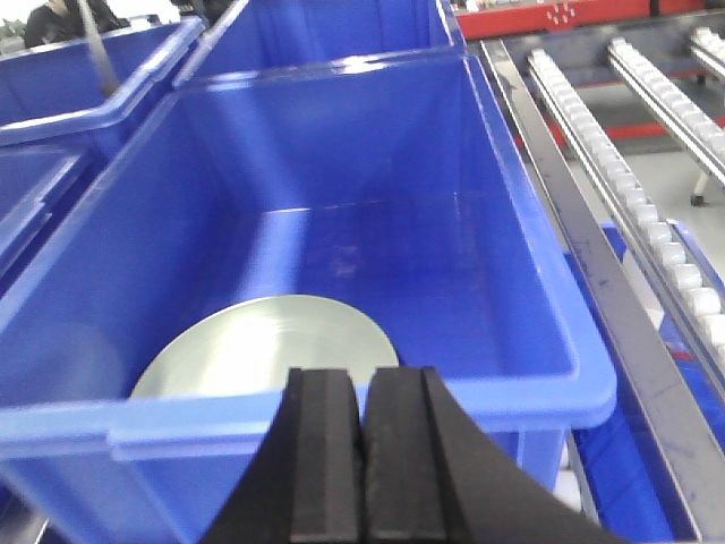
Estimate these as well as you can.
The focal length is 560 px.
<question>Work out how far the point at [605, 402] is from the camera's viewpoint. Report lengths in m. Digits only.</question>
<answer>0.25</answer>
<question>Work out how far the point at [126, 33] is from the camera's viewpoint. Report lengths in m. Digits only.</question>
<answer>0.84</answer>
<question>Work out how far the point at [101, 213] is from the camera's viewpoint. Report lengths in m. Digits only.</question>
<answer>0.46</answer>
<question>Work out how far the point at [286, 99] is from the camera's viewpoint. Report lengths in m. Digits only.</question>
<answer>0.65</answer>
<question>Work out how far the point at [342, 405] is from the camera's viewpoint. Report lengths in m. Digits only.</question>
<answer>0.10</answer>
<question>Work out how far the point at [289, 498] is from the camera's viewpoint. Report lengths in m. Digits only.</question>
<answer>0.08</answer>
